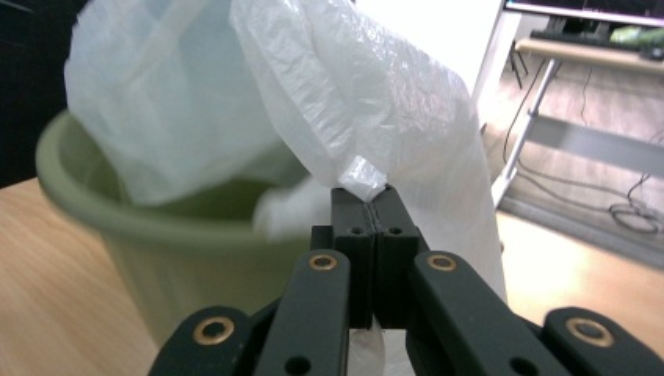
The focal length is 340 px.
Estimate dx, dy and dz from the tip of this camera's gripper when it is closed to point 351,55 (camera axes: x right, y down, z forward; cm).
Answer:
(-0.2, -5.2, 0.5)

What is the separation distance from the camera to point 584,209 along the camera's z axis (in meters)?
1.70

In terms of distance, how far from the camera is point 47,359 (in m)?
0.27

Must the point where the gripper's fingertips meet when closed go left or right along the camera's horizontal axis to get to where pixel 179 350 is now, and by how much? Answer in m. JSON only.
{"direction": "left", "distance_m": 0.033}

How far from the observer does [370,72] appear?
117 millimetres

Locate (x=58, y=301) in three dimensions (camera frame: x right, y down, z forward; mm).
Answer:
(-252, 106, 313)

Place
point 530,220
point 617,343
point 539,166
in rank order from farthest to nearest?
point 539,166, point 530,220, point 617,343

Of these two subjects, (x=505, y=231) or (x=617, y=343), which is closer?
(x=617, y=343)

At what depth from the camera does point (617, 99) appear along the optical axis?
3.50 m

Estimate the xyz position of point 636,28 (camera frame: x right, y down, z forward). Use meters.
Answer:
(1.215, -0.630, 1.349)

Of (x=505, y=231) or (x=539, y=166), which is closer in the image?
(x=505, y=231)

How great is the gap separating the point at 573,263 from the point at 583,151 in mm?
1515

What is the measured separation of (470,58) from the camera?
1.59 m

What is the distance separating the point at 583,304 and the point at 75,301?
509 millimetres

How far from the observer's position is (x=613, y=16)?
1365 mm

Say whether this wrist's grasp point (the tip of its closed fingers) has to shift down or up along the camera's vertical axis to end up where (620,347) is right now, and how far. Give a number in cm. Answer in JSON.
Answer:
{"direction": "down", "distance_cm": 1.8}

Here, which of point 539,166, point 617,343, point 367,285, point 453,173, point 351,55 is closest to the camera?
point 617,343

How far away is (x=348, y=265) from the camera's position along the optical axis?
6.9 centimetres

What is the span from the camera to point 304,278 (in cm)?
6.6

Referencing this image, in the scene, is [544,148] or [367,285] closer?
[367,285]

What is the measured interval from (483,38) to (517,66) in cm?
336.1

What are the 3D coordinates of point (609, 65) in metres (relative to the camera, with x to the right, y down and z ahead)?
(0.936, -0.411, 1.135)

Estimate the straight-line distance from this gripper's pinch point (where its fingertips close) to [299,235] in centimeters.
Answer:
2.8

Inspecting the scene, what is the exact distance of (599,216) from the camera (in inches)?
65.11

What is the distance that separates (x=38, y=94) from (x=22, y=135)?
0.450ft

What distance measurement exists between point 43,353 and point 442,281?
348 mm

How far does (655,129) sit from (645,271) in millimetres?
3374
